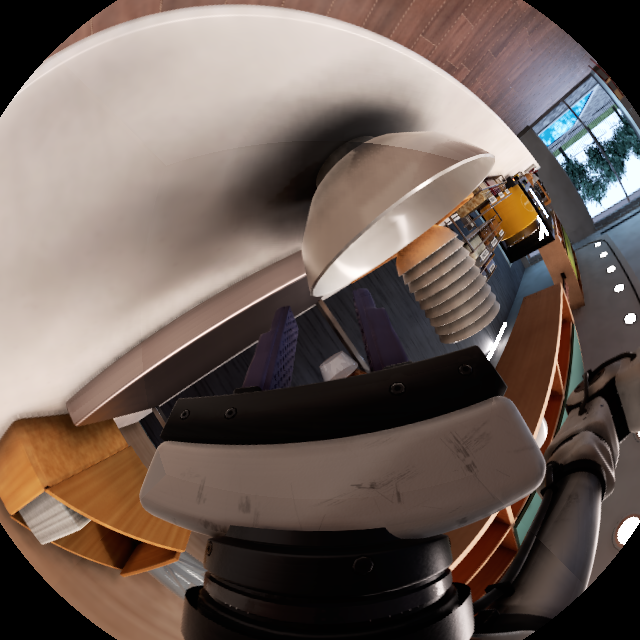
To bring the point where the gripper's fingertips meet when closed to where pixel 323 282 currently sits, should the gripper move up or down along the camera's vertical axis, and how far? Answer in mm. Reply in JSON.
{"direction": "up", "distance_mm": 22}

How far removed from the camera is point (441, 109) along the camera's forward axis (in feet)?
0.345

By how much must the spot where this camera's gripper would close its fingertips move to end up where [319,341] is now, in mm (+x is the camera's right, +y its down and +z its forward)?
(-7, 198, 1873)

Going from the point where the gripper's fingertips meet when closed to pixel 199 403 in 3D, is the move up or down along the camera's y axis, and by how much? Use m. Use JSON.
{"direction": "down", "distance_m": 0.036}

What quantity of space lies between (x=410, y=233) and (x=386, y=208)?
150mm

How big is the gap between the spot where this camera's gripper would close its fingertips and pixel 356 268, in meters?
0.073

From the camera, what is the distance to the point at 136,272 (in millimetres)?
99

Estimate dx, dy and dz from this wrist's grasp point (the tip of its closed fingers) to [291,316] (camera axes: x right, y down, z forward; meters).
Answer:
(-0.021, 0.004, -0.007)

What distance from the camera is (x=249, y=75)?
4.3cm

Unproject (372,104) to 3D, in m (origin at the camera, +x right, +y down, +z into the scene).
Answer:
(0.029, -0.120, 0.084)

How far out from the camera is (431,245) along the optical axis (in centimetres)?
35.0

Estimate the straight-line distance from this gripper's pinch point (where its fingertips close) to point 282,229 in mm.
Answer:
79

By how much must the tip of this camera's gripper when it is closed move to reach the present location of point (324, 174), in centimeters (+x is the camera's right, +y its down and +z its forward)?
(0.0, -8.6, -2.8)

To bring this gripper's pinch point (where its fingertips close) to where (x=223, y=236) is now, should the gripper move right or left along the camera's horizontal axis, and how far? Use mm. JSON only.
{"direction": "left", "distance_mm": 66}

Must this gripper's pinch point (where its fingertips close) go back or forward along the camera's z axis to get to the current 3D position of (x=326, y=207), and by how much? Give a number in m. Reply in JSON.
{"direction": "back", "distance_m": 0.060}

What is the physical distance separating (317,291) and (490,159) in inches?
5.52

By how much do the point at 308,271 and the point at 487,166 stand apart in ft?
0.440

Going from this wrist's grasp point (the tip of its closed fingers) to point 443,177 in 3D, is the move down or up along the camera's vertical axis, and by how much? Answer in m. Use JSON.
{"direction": "up", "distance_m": 0.109}

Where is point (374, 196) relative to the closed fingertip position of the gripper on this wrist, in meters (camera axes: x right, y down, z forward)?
(0.017, -0.039, -0.078)

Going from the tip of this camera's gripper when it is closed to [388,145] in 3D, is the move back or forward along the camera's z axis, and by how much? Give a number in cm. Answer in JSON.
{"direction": "back", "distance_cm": 7.8}
